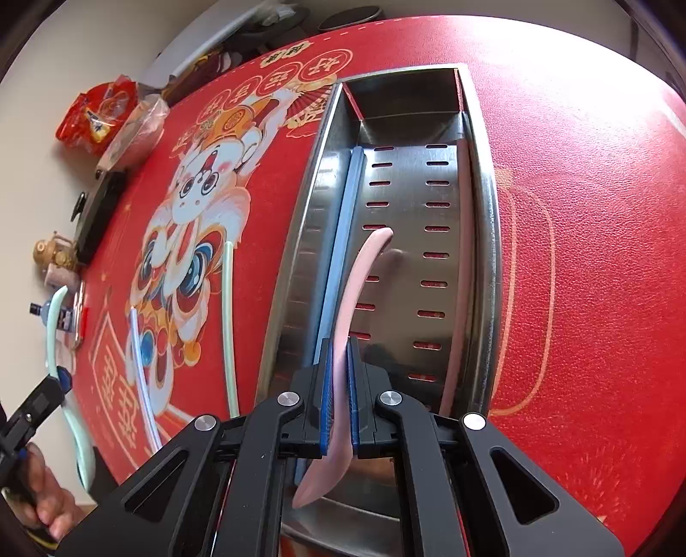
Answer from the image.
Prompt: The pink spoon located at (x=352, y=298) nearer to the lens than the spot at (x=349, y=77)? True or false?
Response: True

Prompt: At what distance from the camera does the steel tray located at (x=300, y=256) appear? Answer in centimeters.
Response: The range from the camera to the steel tray located at (x=300, y=256) is 12.6 centimeters.

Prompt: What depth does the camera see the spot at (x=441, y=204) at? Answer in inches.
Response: The estimated depth of the spot at (x=441, y=204) from the camera is 5.6 inches.

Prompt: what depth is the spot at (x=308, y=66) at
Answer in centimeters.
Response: The estimated depth of the spot at (x=308, y=66) from the camera is 25.3 centimeters.

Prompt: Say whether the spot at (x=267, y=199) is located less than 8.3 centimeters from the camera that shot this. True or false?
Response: False

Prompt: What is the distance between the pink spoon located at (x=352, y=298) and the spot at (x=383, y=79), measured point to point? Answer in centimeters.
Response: A string stretched from the pink spoon located at (x=352, y=298) to the spot at (x=383, y=79) would measure 15.3 centimeters.

